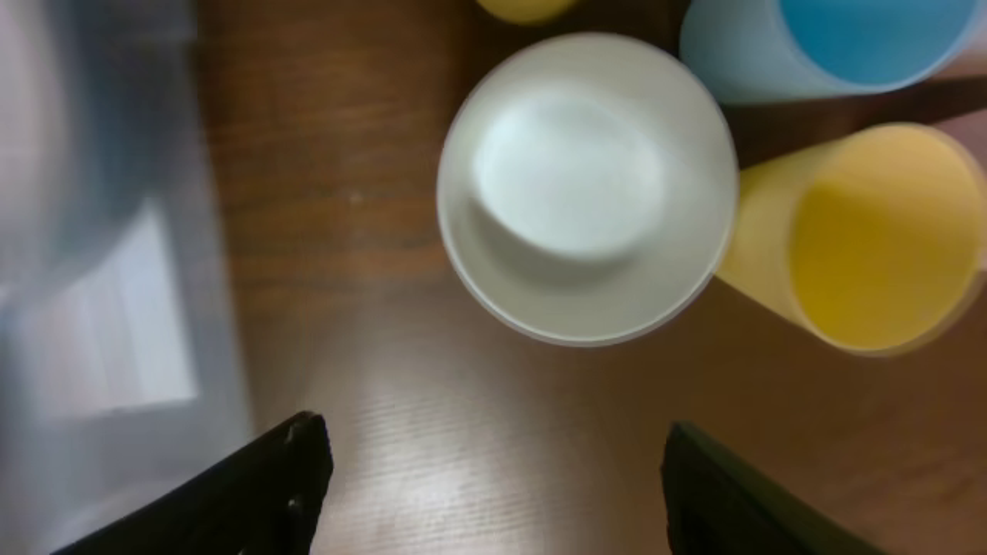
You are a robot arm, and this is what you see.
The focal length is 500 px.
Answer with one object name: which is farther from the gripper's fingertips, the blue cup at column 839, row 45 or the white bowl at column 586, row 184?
The blue cup
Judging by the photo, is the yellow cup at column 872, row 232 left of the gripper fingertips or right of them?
Right
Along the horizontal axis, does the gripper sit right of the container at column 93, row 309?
Yes
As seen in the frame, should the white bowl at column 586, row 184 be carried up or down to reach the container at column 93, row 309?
Down
